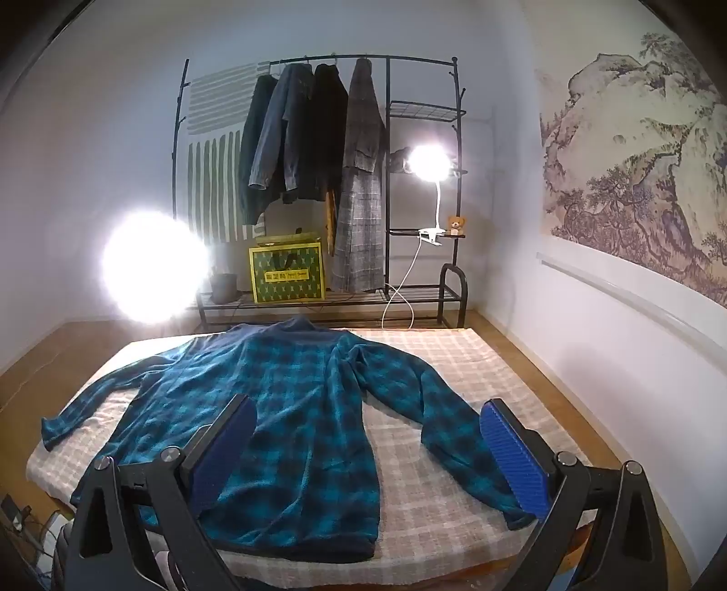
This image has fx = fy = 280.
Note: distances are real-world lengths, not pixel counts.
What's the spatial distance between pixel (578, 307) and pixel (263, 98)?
149.6 cm.
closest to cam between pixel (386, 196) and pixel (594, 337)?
Pixel (594, 337).
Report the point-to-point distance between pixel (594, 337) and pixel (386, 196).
104.2 cm.
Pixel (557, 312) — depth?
99.0 cm.
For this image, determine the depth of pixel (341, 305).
132.7 cm.
